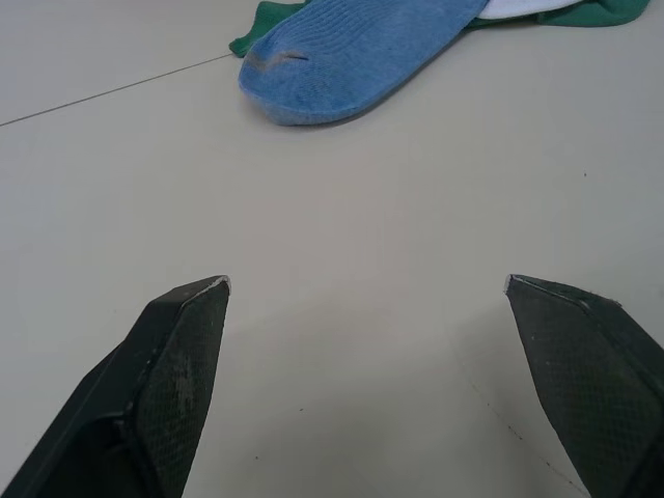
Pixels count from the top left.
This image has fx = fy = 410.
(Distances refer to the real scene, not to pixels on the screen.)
The straight-line distance between point (166, 70) and point (175, 369) is 0.26 m.
The Euclidean distance from point (405, 22) to point (231, 105) measures 0.11 m.
The scene depth at point (405, 22) is 0.24 m.
Between point (231, 105) and point (358, 440), the lens is nearest to point (358, 440).
Between point (175, 369) and point (270, 75), the one that lies farther from the camera is point (270, 75).
From point (270, 75) to point (358, 440) it is 0.19 m.
The estimated depth of point (166, 70) from the camera is 0.27 m.
The photo places point (256, 115) at a depth of 0.22 m.
